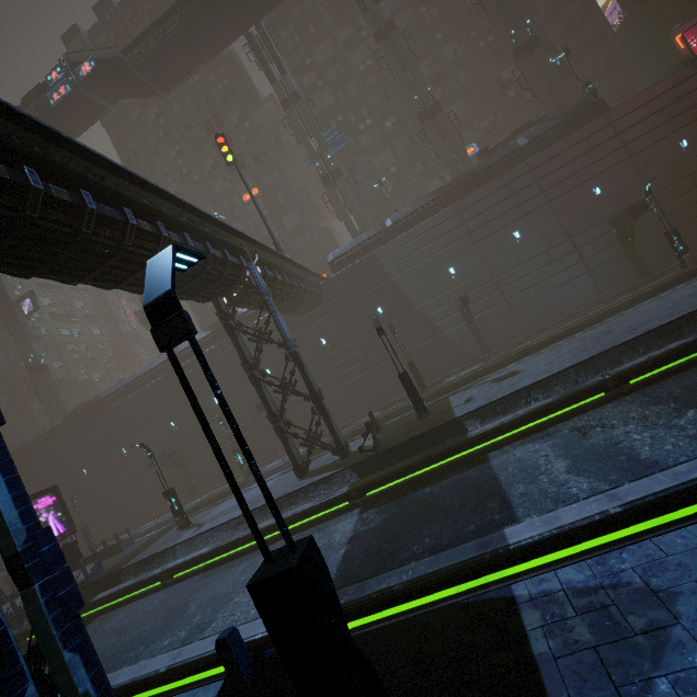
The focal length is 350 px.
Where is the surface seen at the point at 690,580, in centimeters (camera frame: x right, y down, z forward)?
(369, 250, 377)

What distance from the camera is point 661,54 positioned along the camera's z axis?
3326cm

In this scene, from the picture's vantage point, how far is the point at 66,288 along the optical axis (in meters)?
65.7

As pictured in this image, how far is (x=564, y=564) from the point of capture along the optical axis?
5954 mm

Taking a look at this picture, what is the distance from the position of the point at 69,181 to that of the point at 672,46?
50.6 meters

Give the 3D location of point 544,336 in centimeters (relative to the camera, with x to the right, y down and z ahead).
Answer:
(1263, -73, 2264)

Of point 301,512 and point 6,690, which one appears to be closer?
point 6,690

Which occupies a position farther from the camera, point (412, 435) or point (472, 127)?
point (472, 127)

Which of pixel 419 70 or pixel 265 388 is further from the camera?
pixel 419 70

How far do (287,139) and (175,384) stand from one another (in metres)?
39.5

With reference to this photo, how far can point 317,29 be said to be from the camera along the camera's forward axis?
1625 inches

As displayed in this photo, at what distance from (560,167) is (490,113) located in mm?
16415

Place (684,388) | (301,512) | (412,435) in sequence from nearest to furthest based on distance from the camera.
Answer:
(684,388), (301,512), (412,435)

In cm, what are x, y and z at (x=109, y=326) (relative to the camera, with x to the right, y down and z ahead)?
(-4812, -447, 7051)

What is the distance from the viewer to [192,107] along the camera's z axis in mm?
43336

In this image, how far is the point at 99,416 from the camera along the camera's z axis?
1441 inches

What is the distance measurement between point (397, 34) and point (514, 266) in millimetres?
24978

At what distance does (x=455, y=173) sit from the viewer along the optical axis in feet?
105

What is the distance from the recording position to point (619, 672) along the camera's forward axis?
3292mm

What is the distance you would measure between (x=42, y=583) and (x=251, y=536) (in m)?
11.2

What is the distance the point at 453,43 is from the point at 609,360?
4190 cm

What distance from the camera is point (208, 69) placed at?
146 feet

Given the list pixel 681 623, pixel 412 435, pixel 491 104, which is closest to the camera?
pixel 681 623
